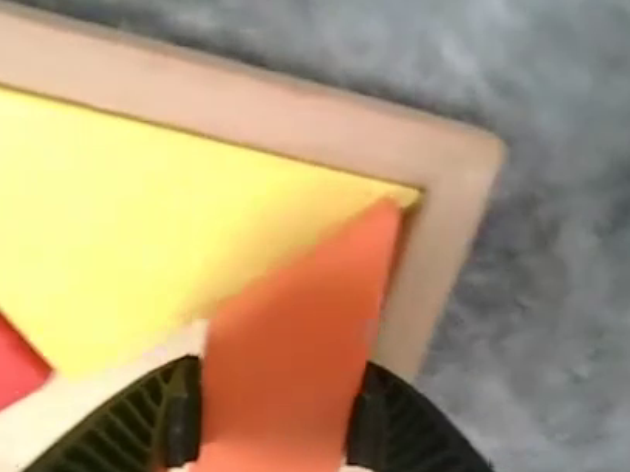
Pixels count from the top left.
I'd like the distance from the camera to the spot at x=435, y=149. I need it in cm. 10.7 centimetres
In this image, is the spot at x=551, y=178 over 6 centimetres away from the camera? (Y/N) Y
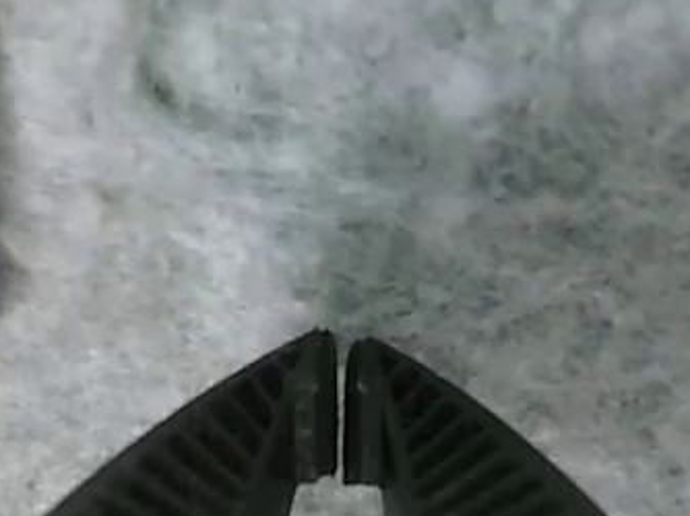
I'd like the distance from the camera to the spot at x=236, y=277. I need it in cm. 12.5 centimetres
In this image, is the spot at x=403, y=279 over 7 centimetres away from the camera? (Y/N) Y
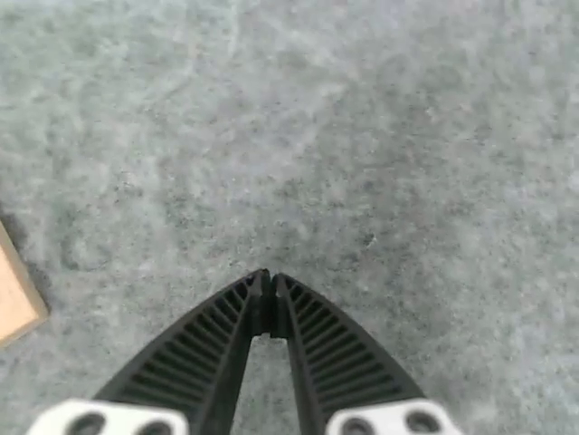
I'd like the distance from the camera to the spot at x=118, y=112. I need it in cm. 16.8 centimetres
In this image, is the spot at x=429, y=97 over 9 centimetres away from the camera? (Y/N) Y
